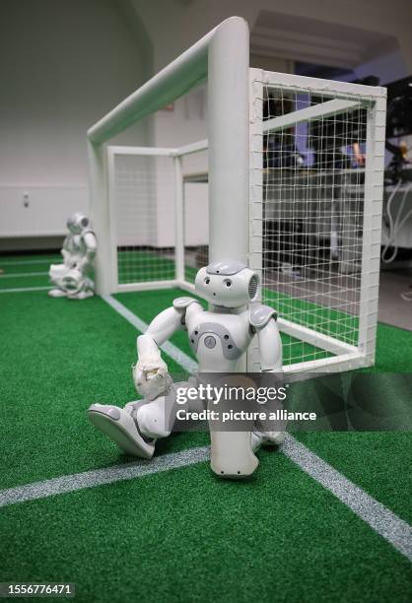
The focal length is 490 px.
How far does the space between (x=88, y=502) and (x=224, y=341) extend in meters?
0.59

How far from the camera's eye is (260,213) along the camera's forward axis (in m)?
1.86

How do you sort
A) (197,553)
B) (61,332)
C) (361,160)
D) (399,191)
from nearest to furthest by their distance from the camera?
(197,553) < (61,332) < (361,160) < (399,191)

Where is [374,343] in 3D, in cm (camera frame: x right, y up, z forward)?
(84, -21, 246)

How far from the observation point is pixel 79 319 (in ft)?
11.7

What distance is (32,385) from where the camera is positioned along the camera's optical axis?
2.28 metres

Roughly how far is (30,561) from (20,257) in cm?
718

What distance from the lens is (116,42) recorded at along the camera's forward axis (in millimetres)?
8031

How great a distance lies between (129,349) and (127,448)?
1272mm

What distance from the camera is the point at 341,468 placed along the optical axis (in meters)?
1.55

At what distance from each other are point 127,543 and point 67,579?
163 millimetres

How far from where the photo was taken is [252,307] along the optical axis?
1576 millimetres

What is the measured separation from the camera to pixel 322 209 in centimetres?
602

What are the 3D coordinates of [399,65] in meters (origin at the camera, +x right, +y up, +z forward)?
(3.55, 4.33, 9.06)

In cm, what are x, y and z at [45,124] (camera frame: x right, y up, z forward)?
(-255, 282, 788)

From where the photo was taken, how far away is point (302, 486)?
57.0 inches

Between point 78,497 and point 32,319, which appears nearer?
point 78,497

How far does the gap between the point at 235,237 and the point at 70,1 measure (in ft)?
25.8

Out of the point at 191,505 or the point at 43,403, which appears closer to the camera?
the point at 191,505

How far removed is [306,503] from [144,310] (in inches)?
104

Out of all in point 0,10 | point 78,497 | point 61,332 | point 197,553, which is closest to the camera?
point 197,553

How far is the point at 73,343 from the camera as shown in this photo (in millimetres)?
2969
